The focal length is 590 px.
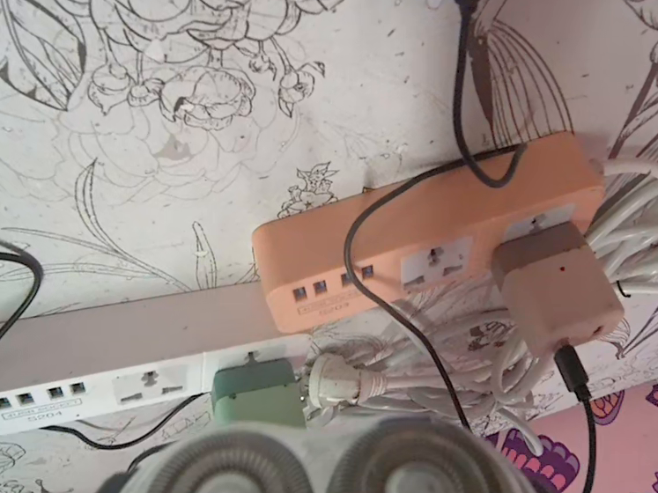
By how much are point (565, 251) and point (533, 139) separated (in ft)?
0.17

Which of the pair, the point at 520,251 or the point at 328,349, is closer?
the point at 520,251

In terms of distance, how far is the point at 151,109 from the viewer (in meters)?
0.20

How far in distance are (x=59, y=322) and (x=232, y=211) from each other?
98 mm

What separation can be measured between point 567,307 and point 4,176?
0.747 feet

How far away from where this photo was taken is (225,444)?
71 millimetres

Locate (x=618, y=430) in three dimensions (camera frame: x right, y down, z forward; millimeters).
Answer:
(391, 227, 831)

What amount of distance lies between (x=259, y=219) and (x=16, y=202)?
3.78 inches

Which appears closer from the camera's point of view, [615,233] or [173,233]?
[173,233]

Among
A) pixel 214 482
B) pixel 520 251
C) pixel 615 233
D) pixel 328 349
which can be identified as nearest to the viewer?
pixel 214 482

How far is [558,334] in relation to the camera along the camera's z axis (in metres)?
0.26

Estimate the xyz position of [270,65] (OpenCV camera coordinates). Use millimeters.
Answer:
(-20, -58, 195)

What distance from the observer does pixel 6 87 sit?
0.570 feet

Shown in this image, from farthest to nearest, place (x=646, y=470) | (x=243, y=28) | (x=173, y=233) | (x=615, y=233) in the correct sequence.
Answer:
(x=646, y=470) > (x=615, y=233) > (x=173, y=233) > (x=243, y=28)

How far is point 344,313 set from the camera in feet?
0.96

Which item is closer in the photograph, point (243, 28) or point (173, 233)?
point (243, 28)

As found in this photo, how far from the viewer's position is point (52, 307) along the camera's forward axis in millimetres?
276

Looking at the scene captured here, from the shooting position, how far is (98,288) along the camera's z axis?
0.898 feet

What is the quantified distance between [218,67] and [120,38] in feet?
0.10

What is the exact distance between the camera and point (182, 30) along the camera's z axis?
0.17m

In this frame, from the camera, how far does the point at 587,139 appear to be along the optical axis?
286 millimetres

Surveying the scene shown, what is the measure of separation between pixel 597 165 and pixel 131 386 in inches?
9.78

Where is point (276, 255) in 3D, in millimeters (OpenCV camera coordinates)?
(-24, 2, 262)
